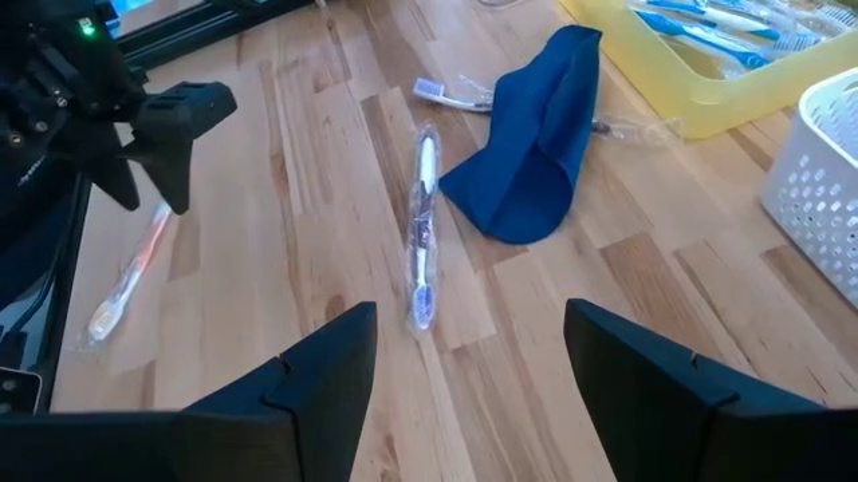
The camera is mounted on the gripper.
- is the wrapped blue toothbrush at (424, 230) left of the jaws
- yes
- From the tips of the fingers, how far forward along the approach axis is the wrapped blue toothbrush at (424, 230)? Reply in plain English.
- Roughly 0.229 m.
